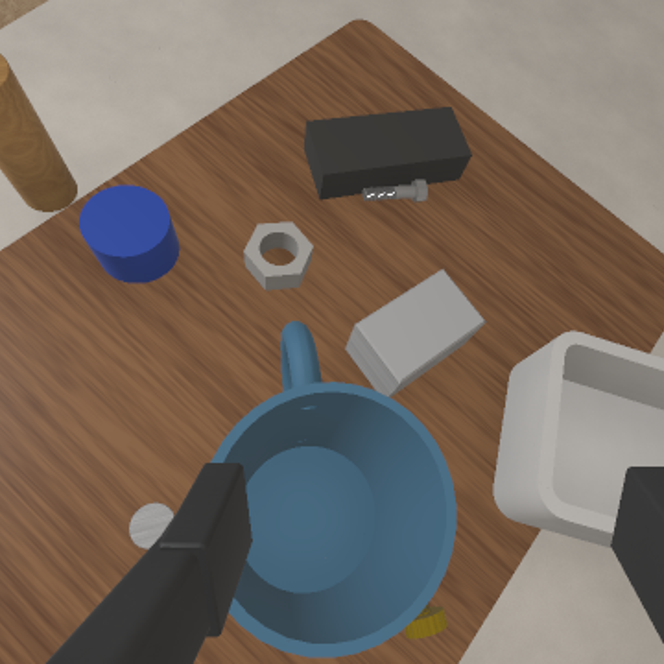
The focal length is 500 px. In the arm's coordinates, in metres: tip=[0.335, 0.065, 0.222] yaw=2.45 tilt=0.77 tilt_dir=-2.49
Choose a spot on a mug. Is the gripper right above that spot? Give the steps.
Mug: pixel (336, 511)
Going straight down, the gripper lands at: (349, 517)
Gap right in the picture: about -0.007 m
Gap up in the picture: about 0.002 m
Picture right, in the arm's axes = (cos(yaw), sin(yaw)) = (cos(2.45), sin(2.45)) = (-0.770, 0.638)
Picture up, in the arm's axes = (-sin(yaw), cos(yaw)) = (-0.638, -0.770)
Move = gap right * picture right + gap up * picture up = -0.007 * (-0.770, 0.638) + 0.002 * (-0.638, -0.770) = (0.004, -0.006) m
New position = tip + move = (0.335, 0.065) + (0.004, -0.006) = (0.339, 0.059) m
Length of the move = sqrt(0.004^2 + (-0.006)^2) = 0.007 m
Lined up (within 0.02 m)? 0.007 < 0.02, so yes
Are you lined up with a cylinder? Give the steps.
Cylinder: pixel (130, 233)
Going straight down, the gripper lands at: (349, 517)
Gap right in the picture: about -0.115 m
Gap up in the picture: about 0.128 m
Picture right, in the arm's axes = (cos(yaw), sin(yaw)) = (cos(2.45), sin(2.45)) = (-0.770, 0.638)
Picture up, in the arm's axes = (-sin(yaw), cos(yaw)) = (-0.638, -0.770)
Move = gap right * picture right + gap up * picture up = -0.115 * (-0.770, 0.638) + 0.128 * (-0.638, -0.770) = (0.007, -0.172) m
New position = tip + move = (0.335, 0.065) + (0.007, -0.172) = (0.342, -0.107) m
Length of the move = sqrt(0.007^2 + (-0.172)^2) = 0.172 m
Lined up (within 0.02 m)? 0.172 >= 0.02, so no
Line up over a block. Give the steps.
Block: pixel (414, 332)
Going straight down, the gripper lands at: (349, 517)
Gap right in the picture: about 0.023 m
Gap up in the picture: about 0.083 m
Picture right, in the arm's axes = (cos(yaw), sin(yaw)) = (cos(2.45), sin(2.45)) = (-0.770, 0.638)
Picture up, in the arm's axes = (-sin(yaw), cos(yaw)) = (-0.638, -0.770)
Move = gap right * picture right + gap up * picture up = 0.023 * (-0.770, 0.638) + 0.083 * (-0.638, -0.770) = (-0.071, -0.049) m
New position = tip + move = (0.335, 0.065) + (-0.071, -0.049) = (0.264, 0.016) m
Length of the move = sqrt((-0.071)^2 + (-0.049)^2) = 0.086 m
Lined up already (within 0.02 m)? 0.086 >= 0.02, so no
